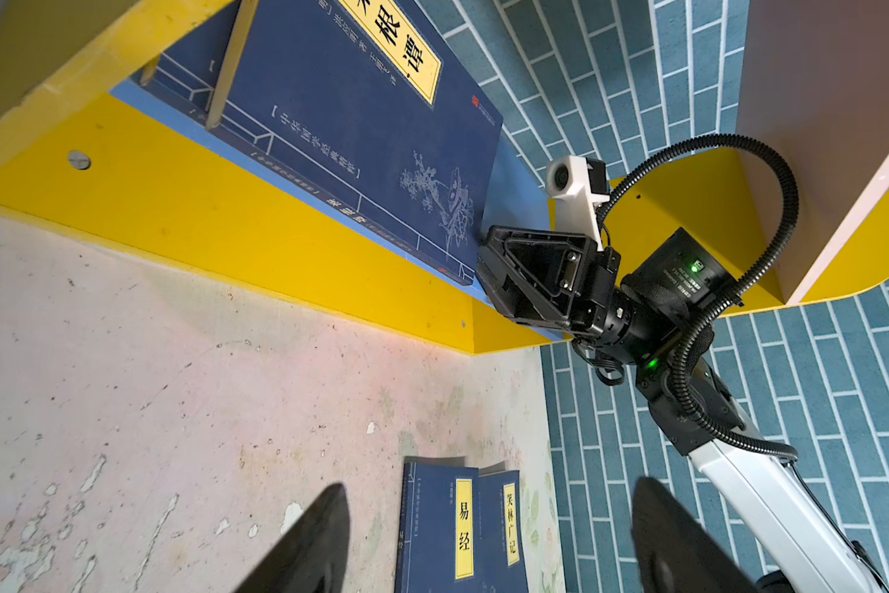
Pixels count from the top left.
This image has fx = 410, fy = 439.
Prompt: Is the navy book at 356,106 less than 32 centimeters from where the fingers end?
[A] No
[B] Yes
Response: [B] Yes

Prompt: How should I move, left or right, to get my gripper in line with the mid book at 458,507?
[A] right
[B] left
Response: [B] left

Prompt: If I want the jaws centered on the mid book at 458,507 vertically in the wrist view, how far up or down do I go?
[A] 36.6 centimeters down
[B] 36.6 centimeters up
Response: [A] 36.6 centimeters down

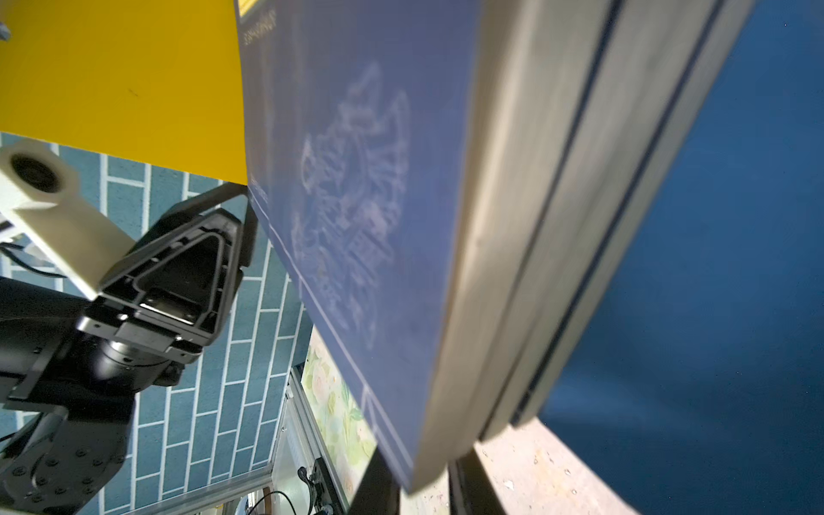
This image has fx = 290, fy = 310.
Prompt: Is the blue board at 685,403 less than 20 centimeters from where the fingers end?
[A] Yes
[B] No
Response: [A] Yes

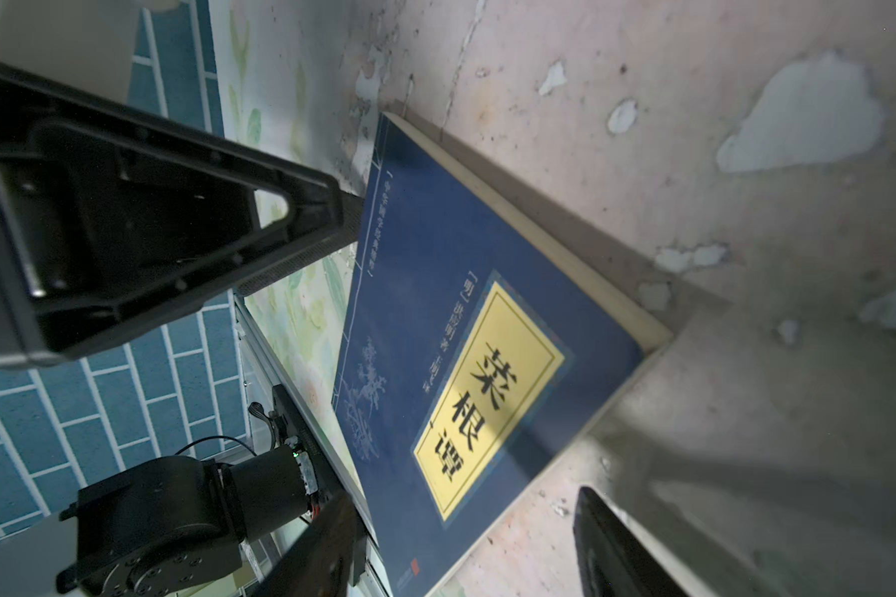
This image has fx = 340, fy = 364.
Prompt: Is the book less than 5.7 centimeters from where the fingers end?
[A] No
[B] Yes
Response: [B] Yes

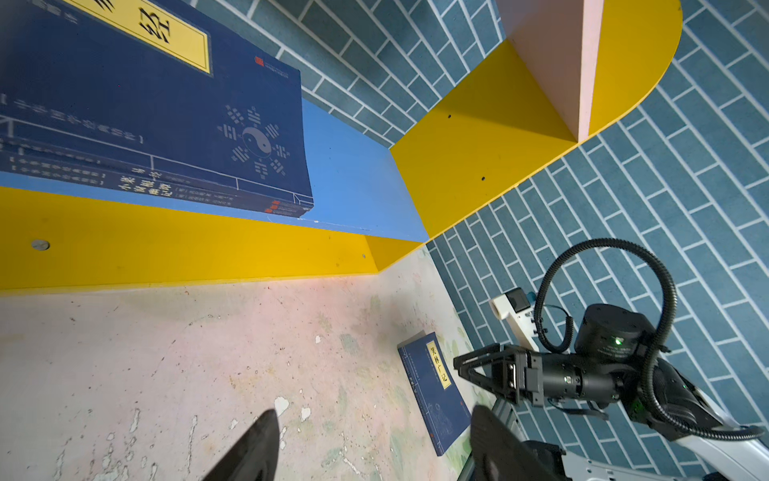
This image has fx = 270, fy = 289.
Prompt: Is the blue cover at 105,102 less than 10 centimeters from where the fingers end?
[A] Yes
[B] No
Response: [B] No

